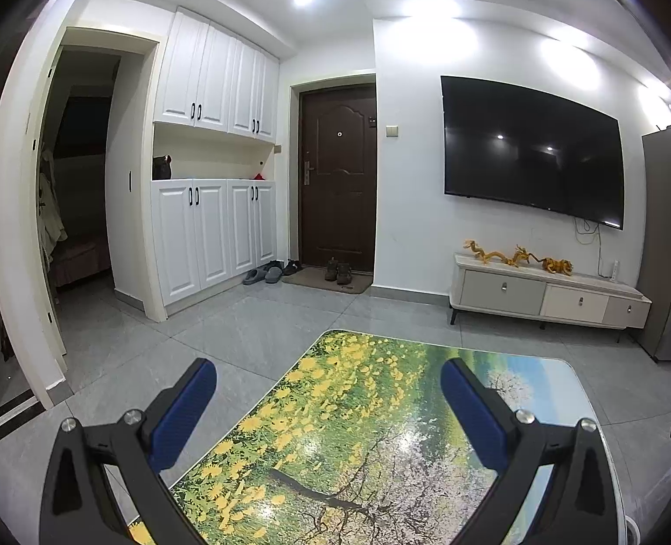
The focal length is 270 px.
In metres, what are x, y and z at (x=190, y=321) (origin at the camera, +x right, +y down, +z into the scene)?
(-0.966, 0.325, 1.585)

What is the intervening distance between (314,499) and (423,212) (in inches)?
72.23

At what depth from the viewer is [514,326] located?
60.33 inches

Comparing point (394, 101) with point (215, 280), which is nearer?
point (394, 101)

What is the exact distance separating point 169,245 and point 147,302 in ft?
1.425

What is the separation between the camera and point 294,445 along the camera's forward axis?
0.963 ft

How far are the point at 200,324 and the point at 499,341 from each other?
6.185ft

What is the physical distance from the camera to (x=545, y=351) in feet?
3.959

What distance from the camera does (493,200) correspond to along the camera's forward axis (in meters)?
1.559

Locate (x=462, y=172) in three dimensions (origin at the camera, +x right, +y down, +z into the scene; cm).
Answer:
(84.6, -66.6, 155.3)

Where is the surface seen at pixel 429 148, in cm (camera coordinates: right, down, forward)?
(65.8, -86.7, 165.6)

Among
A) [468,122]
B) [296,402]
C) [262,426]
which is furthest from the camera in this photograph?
[468,122]

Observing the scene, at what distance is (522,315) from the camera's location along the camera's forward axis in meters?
1.418

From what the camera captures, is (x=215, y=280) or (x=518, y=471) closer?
(x=518, y=471)

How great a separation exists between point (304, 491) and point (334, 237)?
103.03 inches

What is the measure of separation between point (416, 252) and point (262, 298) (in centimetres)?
122.5

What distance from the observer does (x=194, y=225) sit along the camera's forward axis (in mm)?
1735

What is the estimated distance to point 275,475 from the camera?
243 mm

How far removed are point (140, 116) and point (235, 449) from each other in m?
1.885

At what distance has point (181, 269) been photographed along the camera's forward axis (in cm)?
166.6

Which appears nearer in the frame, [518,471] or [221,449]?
[518,471]

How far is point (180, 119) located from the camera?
139.9cm

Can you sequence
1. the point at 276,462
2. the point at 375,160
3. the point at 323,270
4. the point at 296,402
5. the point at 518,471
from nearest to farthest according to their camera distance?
the point at 518,471
the point at 276,462
the point at 296,402
the point at 375,160
the point at 323,270
